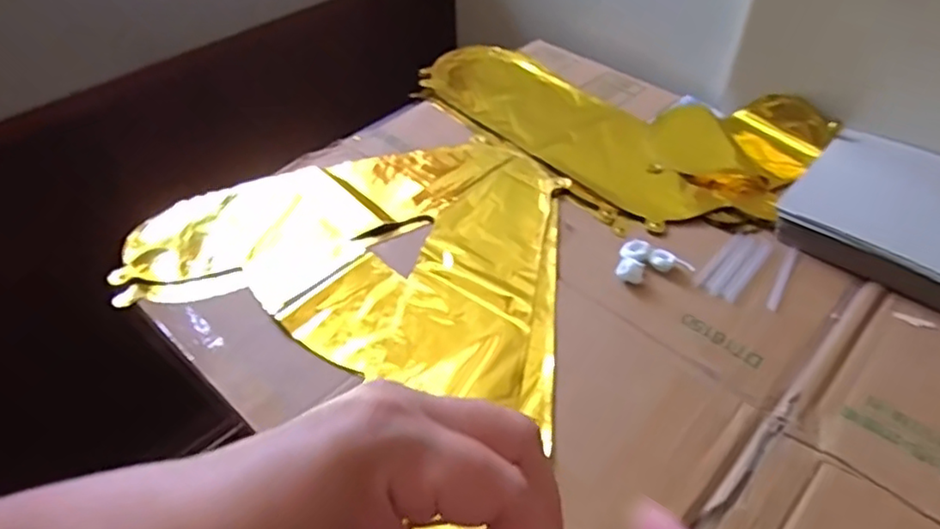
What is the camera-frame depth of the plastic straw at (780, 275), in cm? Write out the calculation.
Edge pixels: (794, 248), (769, 310)
True span across the line of sight ~ 5.4 cm
Span in pixels = sqrt((794 - 769)**2 + (310 - 248)**2) = 67 px
Focal length ~ 650 px
Depth = focal length * true span / span in pixels = 650 * 5.4 / 67 = 52.4 cm
